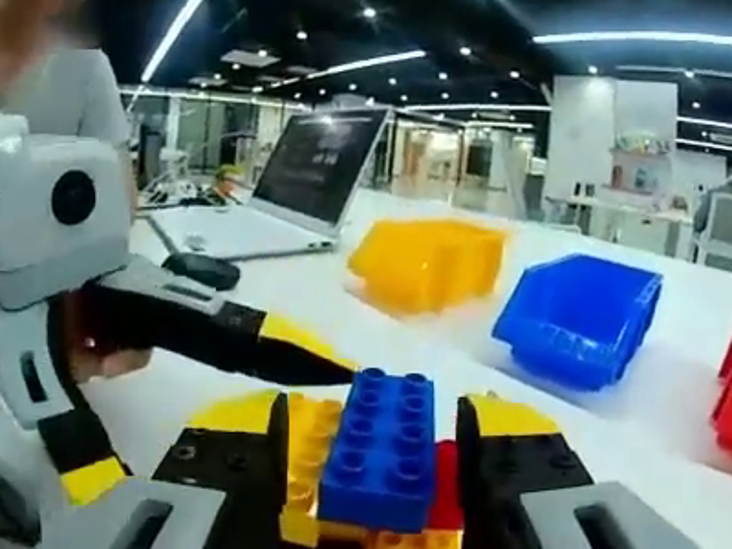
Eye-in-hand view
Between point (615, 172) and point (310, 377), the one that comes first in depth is point (310, 377).
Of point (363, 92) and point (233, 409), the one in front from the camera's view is point (233, 409).
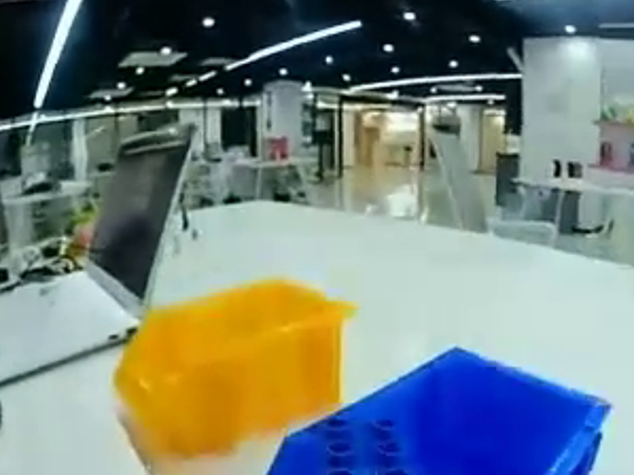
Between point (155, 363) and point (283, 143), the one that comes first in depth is point (155, 363).
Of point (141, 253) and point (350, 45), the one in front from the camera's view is point (141, 253).
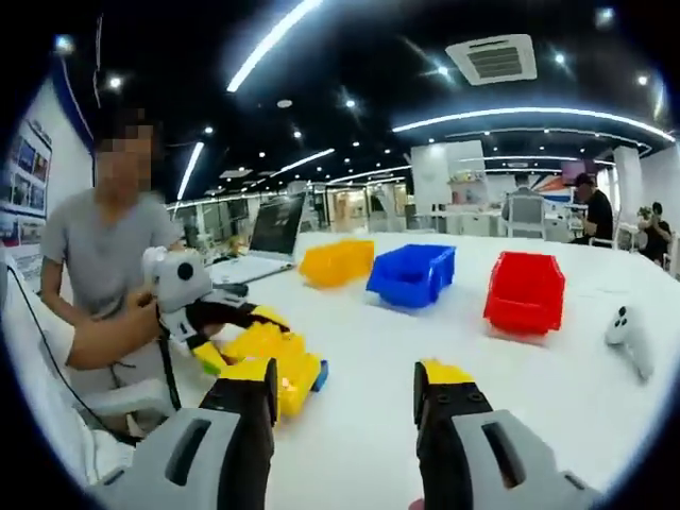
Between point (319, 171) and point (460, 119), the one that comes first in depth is point (460, 119).
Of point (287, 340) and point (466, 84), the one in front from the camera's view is point (287, 340).
